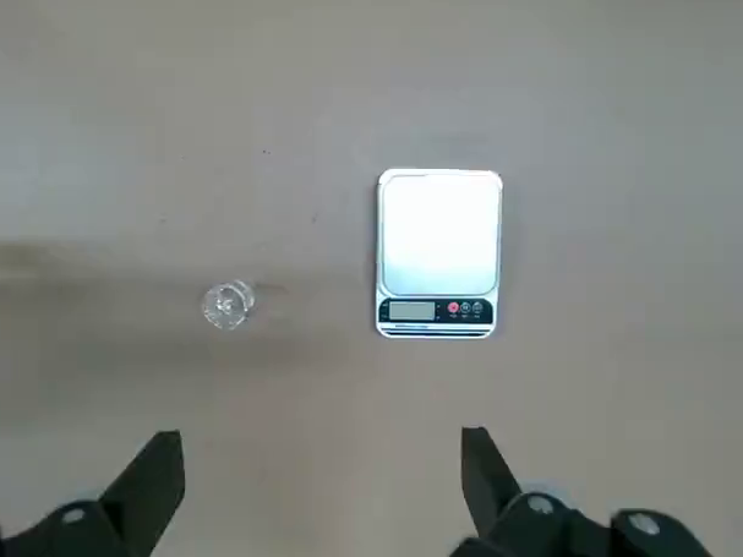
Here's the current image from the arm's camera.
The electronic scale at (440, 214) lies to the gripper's right.
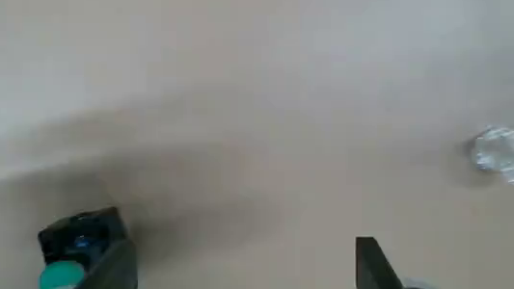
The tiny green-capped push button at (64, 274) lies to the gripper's left.
